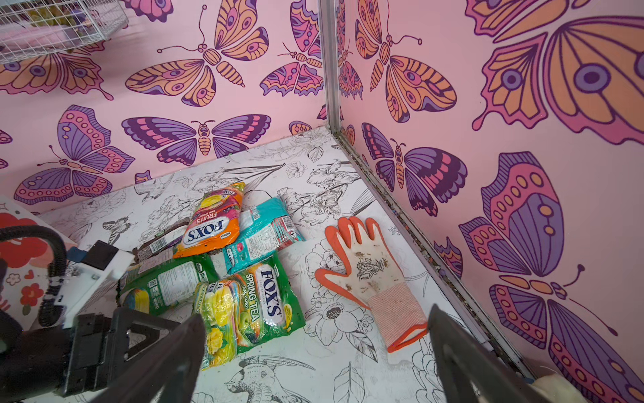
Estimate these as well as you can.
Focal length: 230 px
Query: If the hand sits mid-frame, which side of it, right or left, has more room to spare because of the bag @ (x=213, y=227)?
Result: Right
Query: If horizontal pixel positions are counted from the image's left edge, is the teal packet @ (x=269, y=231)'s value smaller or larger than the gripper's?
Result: Smaller
